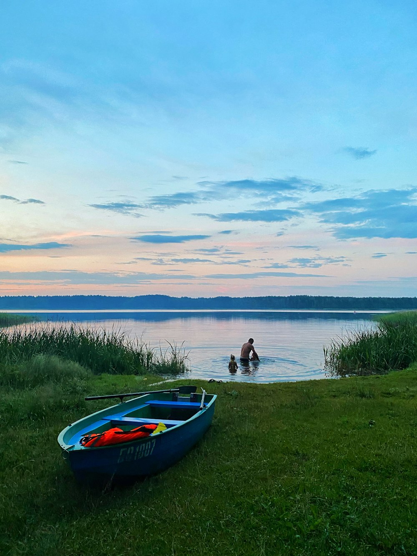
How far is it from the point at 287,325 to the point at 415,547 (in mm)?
55123

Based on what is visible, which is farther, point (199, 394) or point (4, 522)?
point (199, 394)

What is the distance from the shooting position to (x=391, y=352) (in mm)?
18906

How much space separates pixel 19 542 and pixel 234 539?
261cm

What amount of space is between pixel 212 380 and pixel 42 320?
55944 millimetres

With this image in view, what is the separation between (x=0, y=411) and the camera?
32.9ft

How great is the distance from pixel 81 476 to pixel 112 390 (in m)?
6.94

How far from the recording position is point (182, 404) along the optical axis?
372 inches

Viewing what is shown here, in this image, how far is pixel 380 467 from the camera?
21.9 feet

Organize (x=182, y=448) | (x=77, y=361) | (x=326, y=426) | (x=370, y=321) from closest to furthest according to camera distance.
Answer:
(x=182, y=448) < (x=326, y=426) < (x=77, y=361) < (x=370, y=321)

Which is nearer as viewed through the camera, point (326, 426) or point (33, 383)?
point (326, 426)

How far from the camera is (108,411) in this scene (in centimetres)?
844

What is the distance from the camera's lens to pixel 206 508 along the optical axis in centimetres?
558

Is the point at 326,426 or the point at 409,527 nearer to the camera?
the point at 409,527

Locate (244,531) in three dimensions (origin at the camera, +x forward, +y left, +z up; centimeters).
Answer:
(505, -44, -307)

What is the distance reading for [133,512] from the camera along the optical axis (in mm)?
5609

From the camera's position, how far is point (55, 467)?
7062 millimetres

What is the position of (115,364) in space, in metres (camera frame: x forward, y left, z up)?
(18.45, 4.14, -3.85)

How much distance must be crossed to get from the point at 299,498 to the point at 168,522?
1.79m

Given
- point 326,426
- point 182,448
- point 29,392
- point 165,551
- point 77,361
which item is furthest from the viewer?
point 77,361

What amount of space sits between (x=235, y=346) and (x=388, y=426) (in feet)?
79.1

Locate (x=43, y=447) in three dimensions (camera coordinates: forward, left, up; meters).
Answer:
(7.96, 3.16, -3.25)

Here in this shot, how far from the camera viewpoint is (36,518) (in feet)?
18.4
